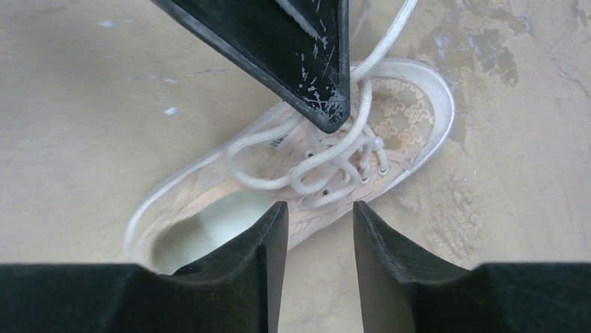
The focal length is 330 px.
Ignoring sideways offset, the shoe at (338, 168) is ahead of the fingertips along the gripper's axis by 42 mm.
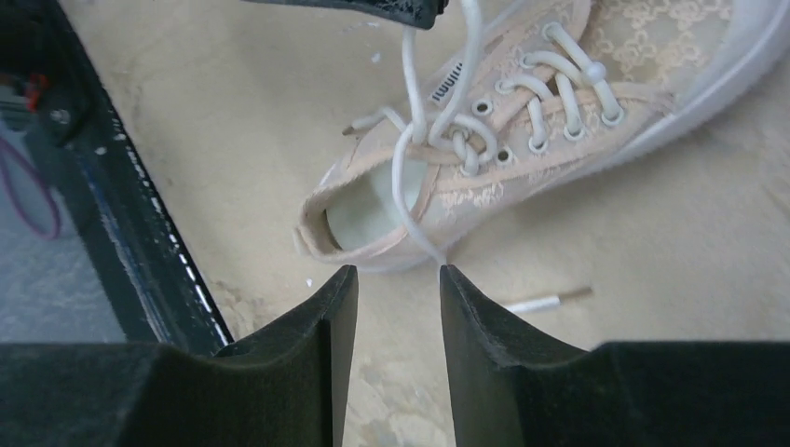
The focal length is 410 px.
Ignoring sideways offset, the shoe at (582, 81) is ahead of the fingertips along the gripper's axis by 74 mm.
